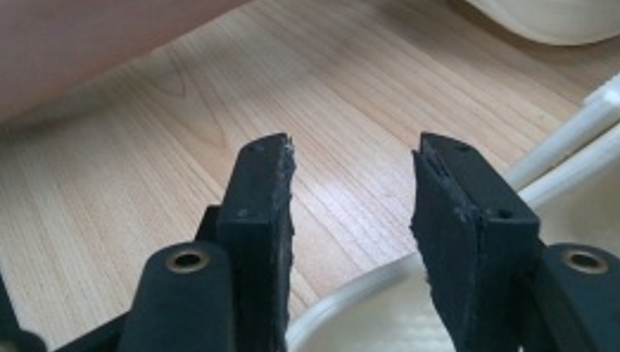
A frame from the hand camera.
Input: Distance from camera: which is greater, point (535, 153) or point (262, 58)?
Output: point (262, 58)
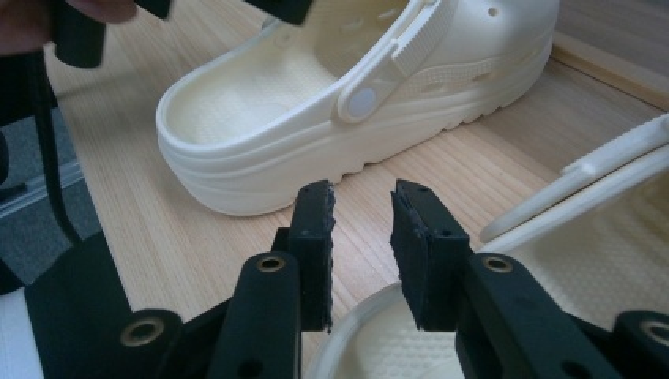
Input: Distance from camera: which is greater, point (201, 270) or point (595, 68)?
Output: point (595, 68)
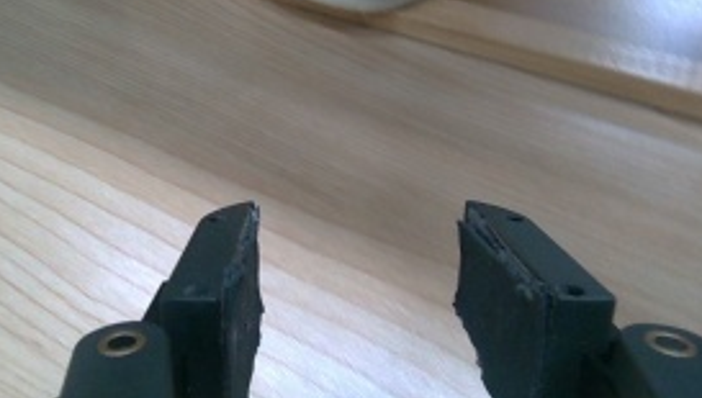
Input: Distance from camera: which is greater, point (500, 3) or point (497, 368)?
Output: point (500, 3)
